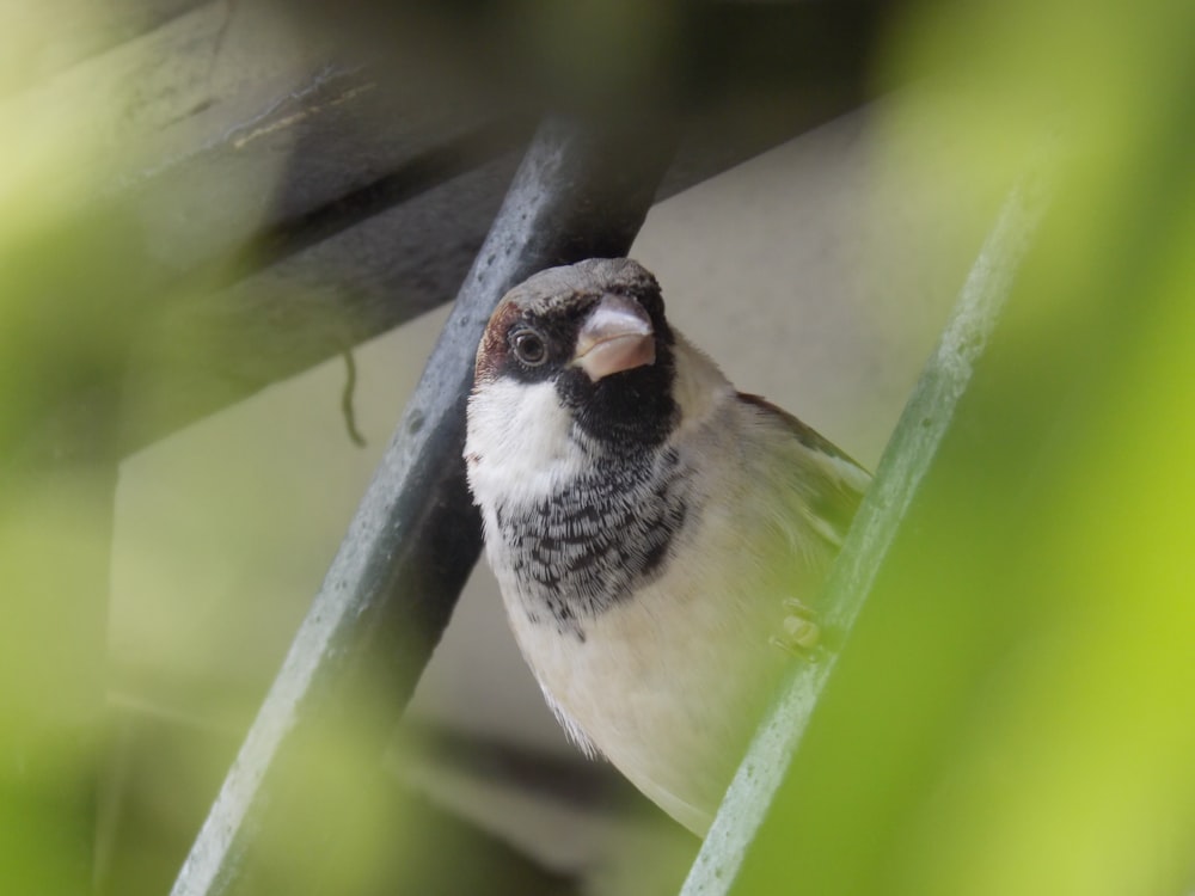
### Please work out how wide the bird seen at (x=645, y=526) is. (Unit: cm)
5.5 centimetres

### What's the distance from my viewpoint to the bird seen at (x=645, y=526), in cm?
28.4 centimetres

